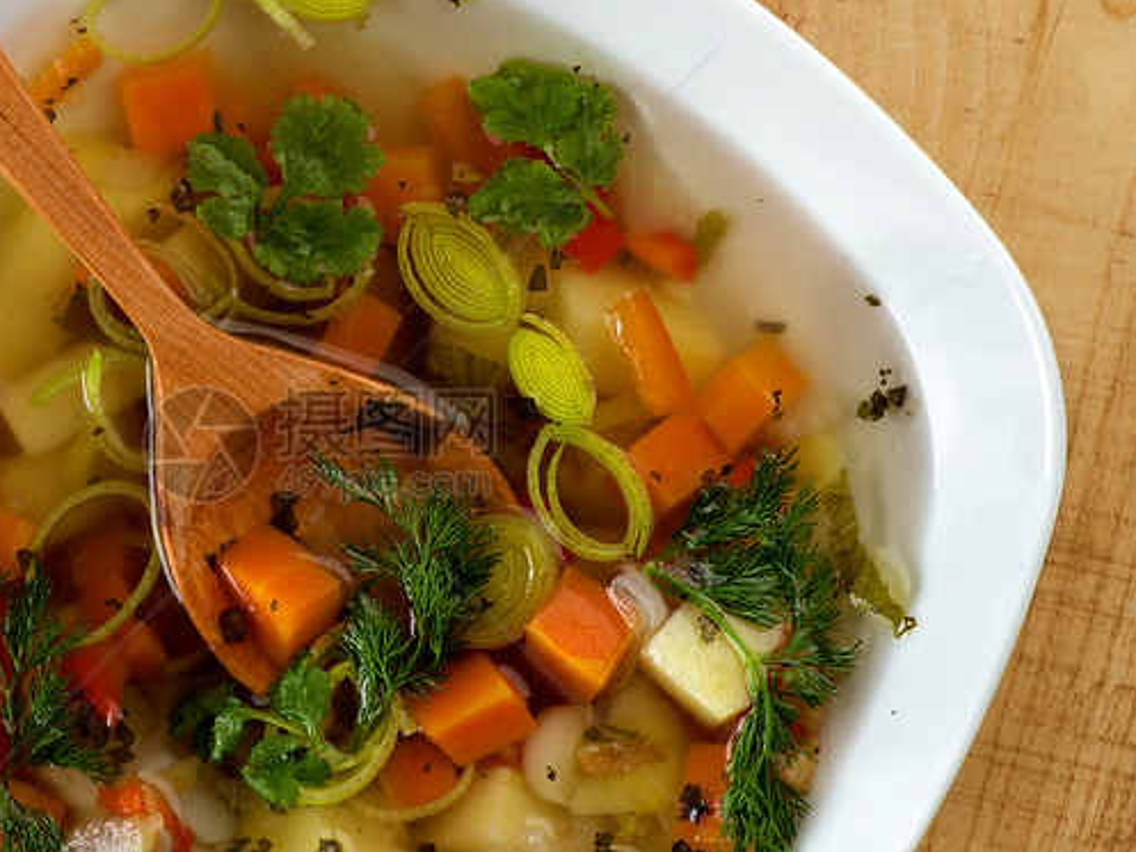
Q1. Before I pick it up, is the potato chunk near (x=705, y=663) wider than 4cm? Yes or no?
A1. no

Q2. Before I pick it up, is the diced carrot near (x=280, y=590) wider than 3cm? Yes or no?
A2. no

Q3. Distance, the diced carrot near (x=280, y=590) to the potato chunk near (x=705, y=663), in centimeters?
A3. 6.3cm

